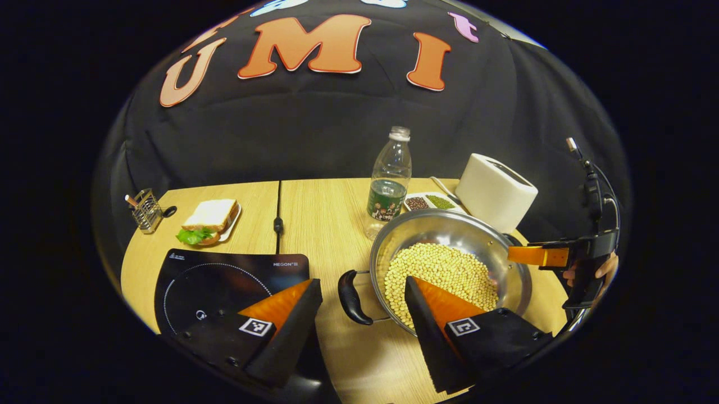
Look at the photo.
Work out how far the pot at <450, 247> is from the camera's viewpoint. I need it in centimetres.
31.1 cm

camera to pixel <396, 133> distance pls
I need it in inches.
9.5 in

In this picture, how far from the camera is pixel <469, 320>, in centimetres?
6.4 cm

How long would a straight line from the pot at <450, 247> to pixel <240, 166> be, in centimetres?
66.2 cm

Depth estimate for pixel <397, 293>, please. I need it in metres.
0.234 m

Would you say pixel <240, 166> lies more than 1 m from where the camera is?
nope

